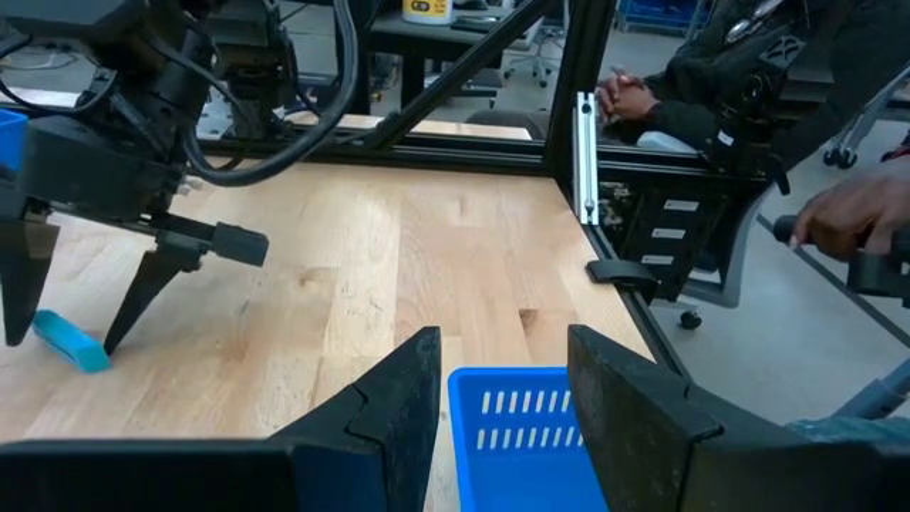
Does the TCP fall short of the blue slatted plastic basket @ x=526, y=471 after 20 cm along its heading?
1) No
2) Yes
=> 1) No
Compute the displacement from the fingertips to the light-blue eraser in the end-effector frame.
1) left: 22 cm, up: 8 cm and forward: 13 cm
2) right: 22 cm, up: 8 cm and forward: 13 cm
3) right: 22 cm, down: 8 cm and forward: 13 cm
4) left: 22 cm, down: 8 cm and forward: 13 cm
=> 4) left: 22 cm, down: 8 cm and forward: 13 cm
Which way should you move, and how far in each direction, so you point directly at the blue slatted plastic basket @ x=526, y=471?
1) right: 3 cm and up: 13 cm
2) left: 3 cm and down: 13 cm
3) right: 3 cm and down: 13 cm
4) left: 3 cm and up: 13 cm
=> 3) right: 3 cm and down: 13 cm
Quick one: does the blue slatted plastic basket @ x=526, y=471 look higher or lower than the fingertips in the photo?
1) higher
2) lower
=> 2) lower
